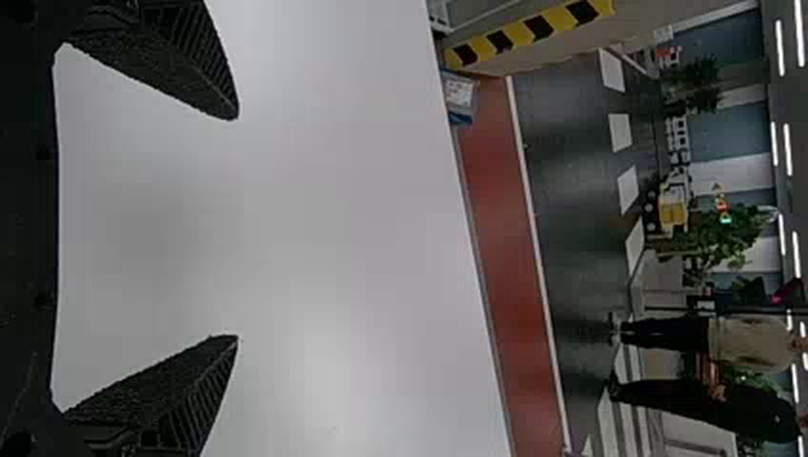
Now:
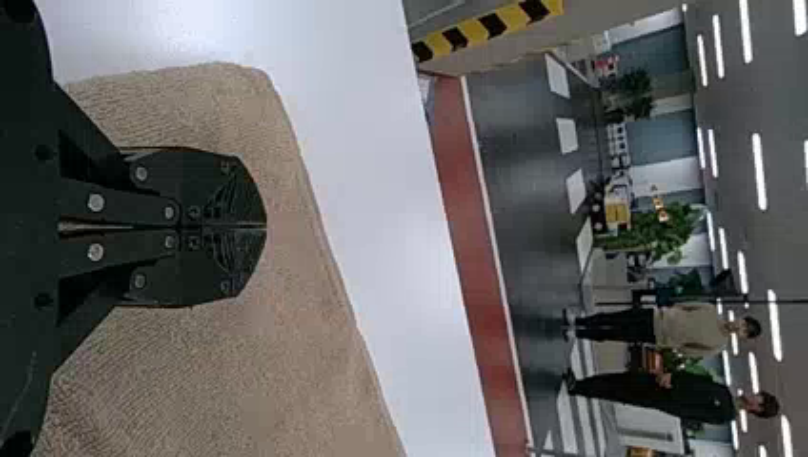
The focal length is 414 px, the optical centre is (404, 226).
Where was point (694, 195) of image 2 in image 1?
[764, 195]
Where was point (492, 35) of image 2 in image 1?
[538, 37]
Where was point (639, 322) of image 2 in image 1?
[692, 332]
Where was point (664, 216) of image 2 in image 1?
[726, 217]
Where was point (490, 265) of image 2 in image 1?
[531, 267]
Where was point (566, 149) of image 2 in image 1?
[619, 146]
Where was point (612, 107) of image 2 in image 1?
[673, 99]
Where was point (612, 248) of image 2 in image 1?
[666, 250]
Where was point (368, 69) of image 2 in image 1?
[398, 121]
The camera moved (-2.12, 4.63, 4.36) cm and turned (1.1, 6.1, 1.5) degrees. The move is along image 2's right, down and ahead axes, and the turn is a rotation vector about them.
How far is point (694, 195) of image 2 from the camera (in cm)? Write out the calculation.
Same point in image 1: (764, 195)
Lens distortion: small
Corrected for the turn = (764, 195) rotated by (-1.1, -6.1, -1.5) degrees = (692, 197)
Parallax in x = 692 − 694 = -2 px, too small to triangulate
Depth by eye ≈ 1251.0 cm
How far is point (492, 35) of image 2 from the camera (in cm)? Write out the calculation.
Same point in image 1: (538, 37)
Lens distortion: small
Corrected for the turn = (538, 37) rotated by (-1.1, -6.1, -1.5) degrees = (485, 49)
Parallax in y = 49 − 35 = 14 px
Pixels from centre = 49 − 226 = -177 px
Depth = (focal length × move down − pixels from centre × move ahead) ÷ parallax = (414 × 4.63 − (-177) × 4.36) ÷ 14 = (1916.82 − (-771.72)) ÷ 14 = 2688.54 ÷ 14 = 192.0 cm
